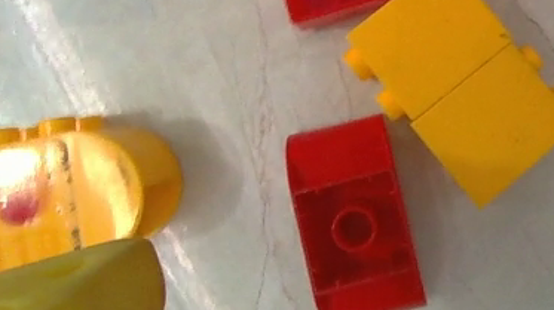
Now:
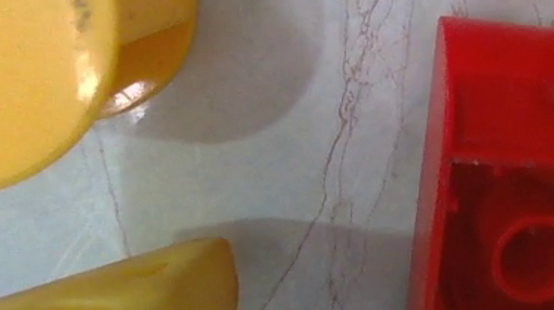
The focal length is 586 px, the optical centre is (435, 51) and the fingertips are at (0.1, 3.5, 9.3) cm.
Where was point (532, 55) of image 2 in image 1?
[325, 138]
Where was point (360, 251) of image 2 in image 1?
[294, 267]
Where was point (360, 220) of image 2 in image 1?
[288, 250]
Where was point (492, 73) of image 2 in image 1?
[308, 152]
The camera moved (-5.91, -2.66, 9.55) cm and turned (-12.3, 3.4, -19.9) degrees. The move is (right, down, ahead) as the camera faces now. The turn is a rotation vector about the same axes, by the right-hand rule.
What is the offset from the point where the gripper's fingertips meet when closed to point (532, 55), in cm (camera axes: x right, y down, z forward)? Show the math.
Same point in image 1: (325, 138)
Lens distortion: small
Without the rotation = (325, 138) rotated by (12.3, -3.4, 19.9) degrees = (288, -35)
Disparity in x = 288 - 532 = -244 px
Pixels from centre = 288 - 435 = -147 px
Depth = (focal length * move right - pixels from centre * move ahead) / disparity = (586 * (-5.91) - (-147) * 9.55) / (-244) = (-3463.26 - (-1403.85)) / (-244) = -2059.41 / (-244) = 8.4 cm
Right of the camera = (x - centre x) * depth / focal length = (532 - 435) * 8.4 / 586 = 1.4 cm
Down from the camera = (y - centre y) * depth / focal length = (55 - 51) * 8.4 / 586 = 0.1 cm
From the fingertips = (right, down, depth) - fingertips = (1.4, 0.1, 8.4) - (0.1, 3.5, 9.3) = (1.3, -3.4, -0.9) cm
Between the fingers? no
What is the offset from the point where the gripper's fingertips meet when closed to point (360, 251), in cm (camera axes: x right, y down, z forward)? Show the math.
Same point in image 1: (294, 267)
Lens distortion: small
Without the rotation = (294, 267) rotated by (12.3, -3.4, 19.9) degrees = (222, 74)
Disparity in y = 74 - 251 = -177 px
Pixels from centre = 74 - 51 = 23 px
Depth = (focal length * move down - pixels from centre * move ahead) / disparity = (586 * (-2.66) - 23 * 9.55) / (-177) = (-1558.76 - 219.65) / (-177) = -1778.41 / (-177) = 10.0 cm
Right of the camera = (x - centre x) * depth / focal length = (360 - 435) * 10.0 / 586 = -1.3 cm
Down from the camera = (y - centre y) * depth / focal length = (251 - 51) * 10.0 / 586 = 3.4 cm
From the fingertips = (right, down, depth) - fingertips = (-1.3, 3.4, 10.0) - (0.1, 3.5, 9.3) = (-1.4, -0.1, 0.7) cm
Between the fingers? maybe
